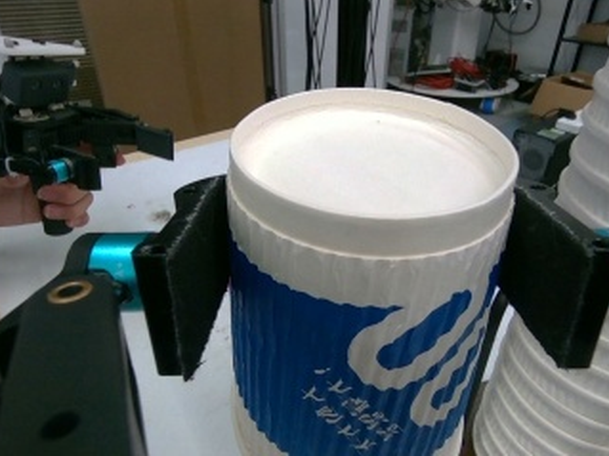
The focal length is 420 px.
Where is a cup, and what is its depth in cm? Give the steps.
Location: (373, 174)
Endpoints: (231, 271), (497, 271)
Span in pixels = 497 − 231 = 266 px
Real span ≈ 5.5 cm
Distance from the camera = focal length × real span / span in pixels = 420 × 5.5 / 266 = 8.7 cm
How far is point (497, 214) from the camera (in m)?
0.076
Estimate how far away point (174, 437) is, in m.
0.266
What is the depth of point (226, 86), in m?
2.022
